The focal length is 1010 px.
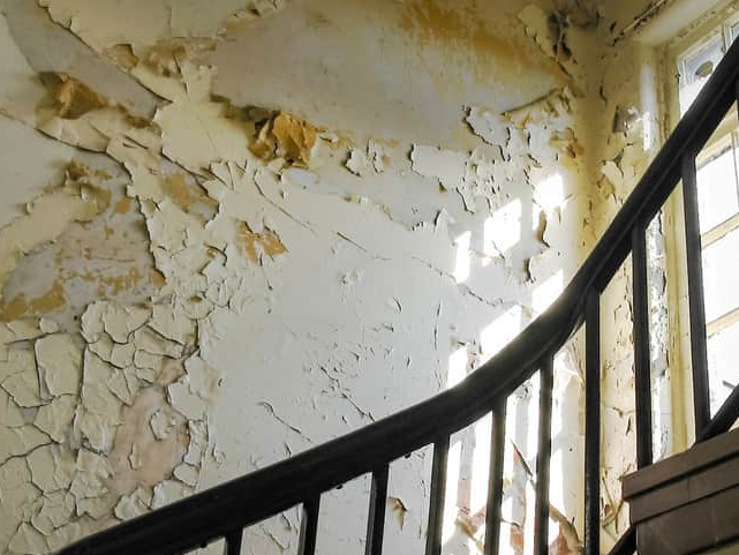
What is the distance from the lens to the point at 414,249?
3.62m

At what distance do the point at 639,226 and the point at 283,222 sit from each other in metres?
1.88

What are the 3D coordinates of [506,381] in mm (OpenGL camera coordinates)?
(229, -173, -1672)

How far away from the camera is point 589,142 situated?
4297 mm

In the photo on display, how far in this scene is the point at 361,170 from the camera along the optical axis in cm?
364

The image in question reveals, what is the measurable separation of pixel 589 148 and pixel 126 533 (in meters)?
3.35

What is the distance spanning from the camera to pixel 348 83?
3.76 m

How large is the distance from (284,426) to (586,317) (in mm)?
1597

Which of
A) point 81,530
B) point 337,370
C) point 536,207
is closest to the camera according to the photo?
point 81,530

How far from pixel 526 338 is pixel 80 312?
5.54ft

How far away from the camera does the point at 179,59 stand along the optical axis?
3446 millimetres

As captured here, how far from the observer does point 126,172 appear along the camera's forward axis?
10.5ft

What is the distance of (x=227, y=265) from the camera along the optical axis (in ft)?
10.7

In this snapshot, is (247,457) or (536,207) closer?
(247,457)

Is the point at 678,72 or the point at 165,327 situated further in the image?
the point at 678,72

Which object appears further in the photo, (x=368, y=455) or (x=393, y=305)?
(x=393, y=305)

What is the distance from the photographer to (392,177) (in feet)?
12.1

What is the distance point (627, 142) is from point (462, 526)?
1.81 meters

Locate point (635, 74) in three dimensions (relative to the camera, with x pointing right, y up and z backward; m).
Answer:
(1.14, 0.87, -4.32)

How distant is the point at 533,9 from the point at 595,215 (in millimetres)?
989

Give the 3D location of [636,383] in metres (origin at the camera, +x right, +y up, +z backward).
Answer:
(0.43, -0.17, -1.60)

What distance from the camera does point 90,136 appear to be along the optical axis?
3196mm

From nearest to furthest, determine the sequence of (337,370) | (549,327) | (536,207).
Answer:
(549,327)
(337,370)
(536,207)
